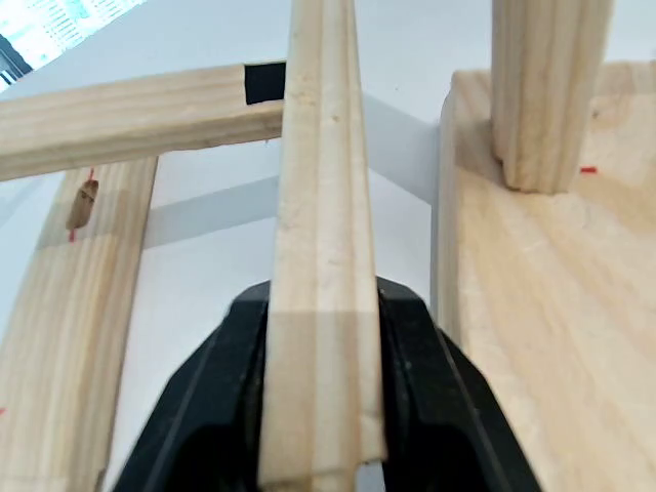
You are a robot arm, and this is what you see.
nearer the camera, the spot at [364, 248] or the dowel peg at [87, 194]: the spot at [364, 248]
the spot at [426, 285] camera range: 117 mm
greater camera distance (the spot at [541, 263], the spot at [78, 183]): the spot at [78, 183]
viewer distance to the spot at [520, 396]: 73 mm
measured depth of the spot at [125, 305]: 137 mm
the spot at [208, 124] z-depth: 125 mm
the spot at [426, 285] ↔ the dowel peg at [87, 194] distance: 176 mm
